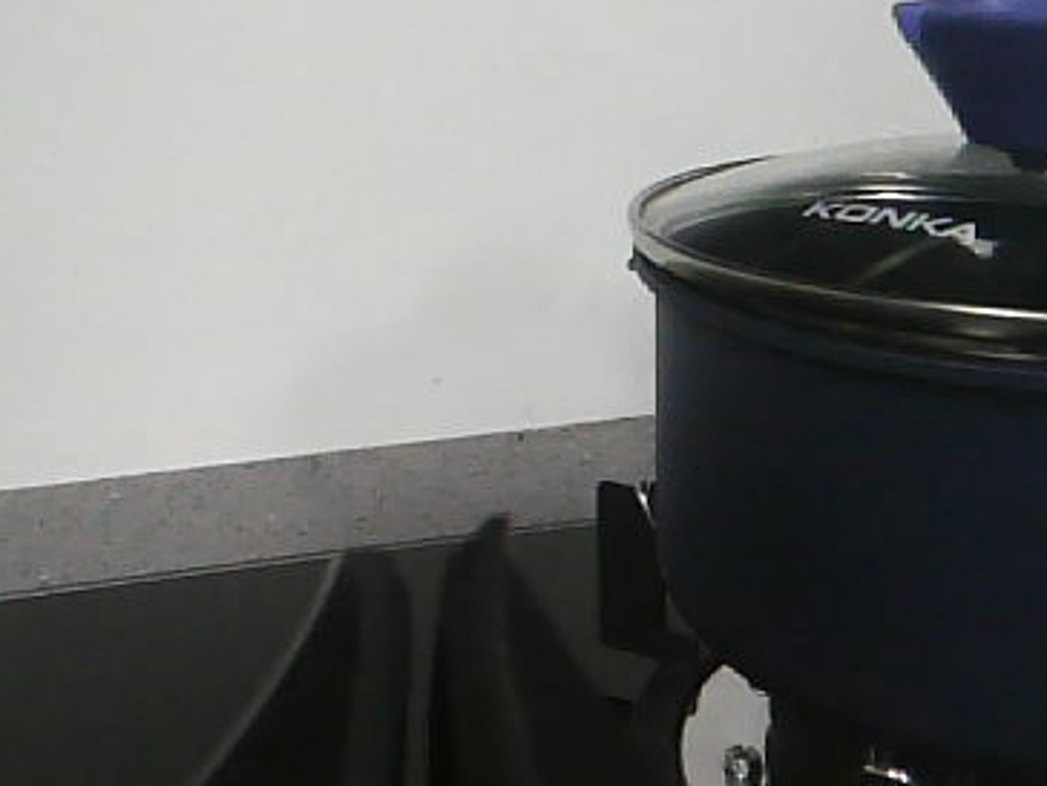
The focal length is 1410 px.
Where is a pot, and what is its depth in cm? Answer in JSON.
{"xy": [1002, 462], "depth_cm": 24.3}
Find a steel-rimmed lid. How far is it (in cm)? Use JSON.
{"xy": [982, 277], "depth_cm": 24.8}
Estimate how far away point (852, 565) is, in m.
0.27
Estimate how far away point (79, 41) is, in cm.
51.8
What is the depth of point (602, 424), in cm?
58.9
